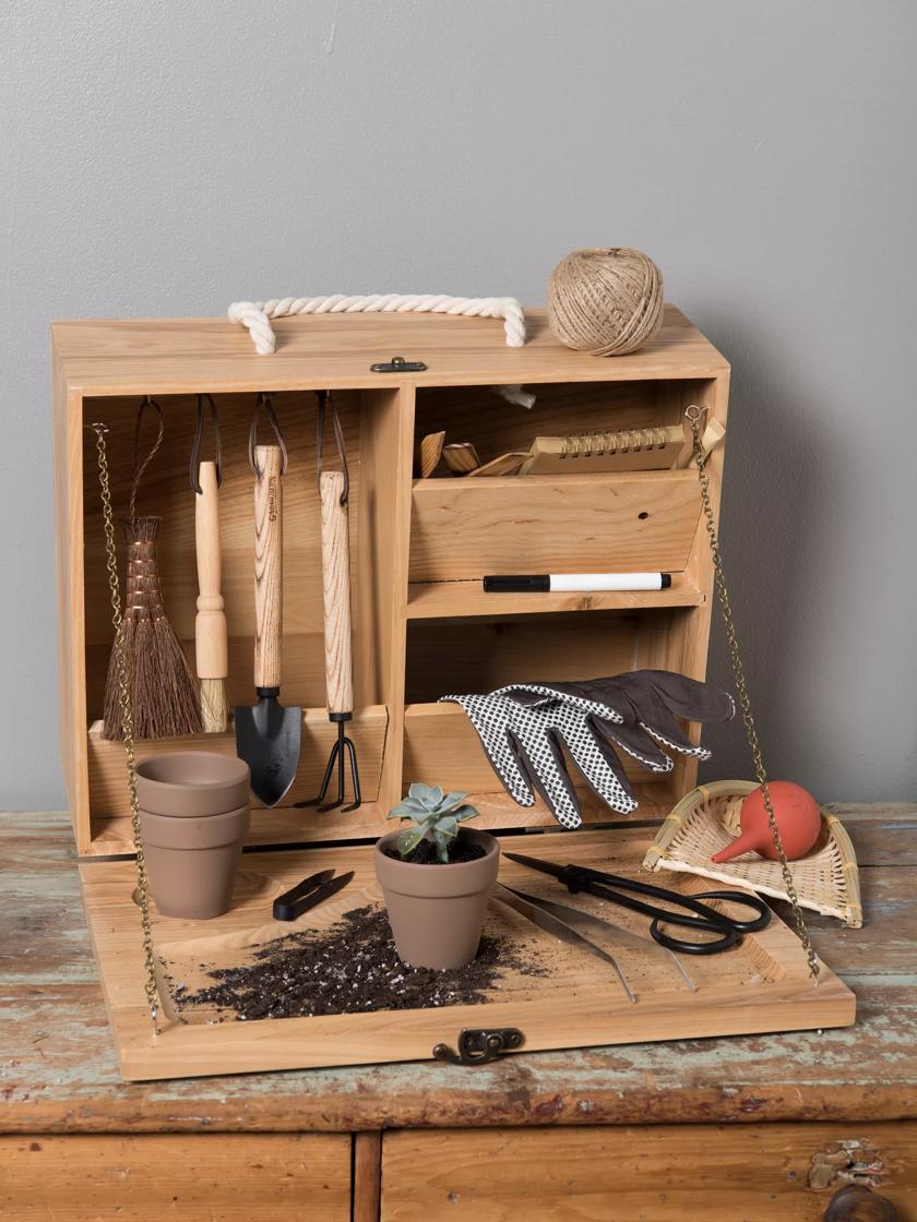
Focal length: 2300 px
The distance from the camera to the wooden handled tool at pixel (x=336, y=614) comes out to 1.50 m.
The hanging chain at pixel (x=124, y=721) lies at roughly 1.42 m from the camera.
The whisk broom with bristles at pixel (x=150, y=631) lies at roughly 1.47 m from the camera.
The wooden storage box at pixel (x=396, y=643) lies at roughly 1.49 m from the camera.
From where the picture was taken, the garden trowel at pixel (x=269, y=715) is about 1.51 m away.
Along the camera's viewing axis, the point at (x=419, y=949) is 1.34 m out.
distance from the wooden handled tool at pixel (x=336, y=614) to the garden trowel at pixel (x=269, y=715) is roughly 0.08 m
